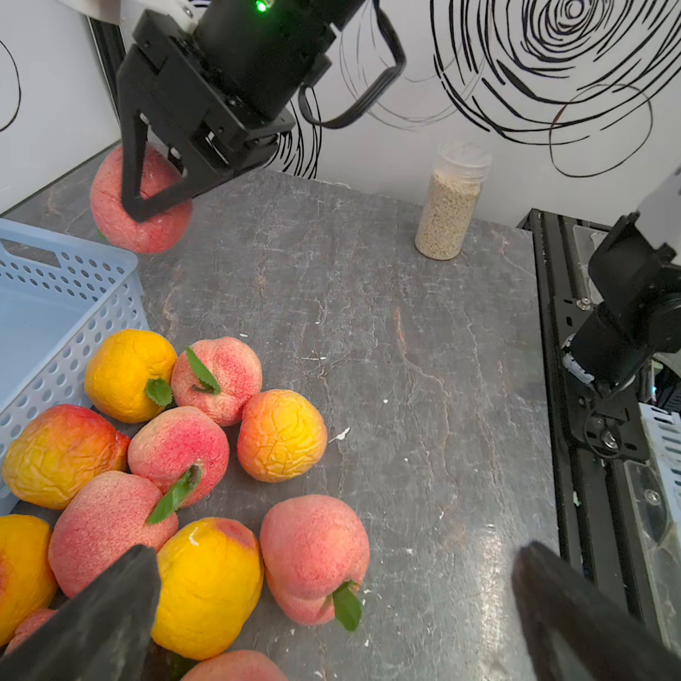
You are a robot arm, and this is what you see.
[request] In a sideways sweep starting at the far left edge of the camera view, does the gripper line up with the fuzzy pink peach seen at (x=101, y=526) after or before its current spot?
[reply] Before
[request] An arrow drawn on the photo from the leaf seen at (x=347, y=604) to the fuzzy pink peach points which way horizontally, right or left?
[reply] Left
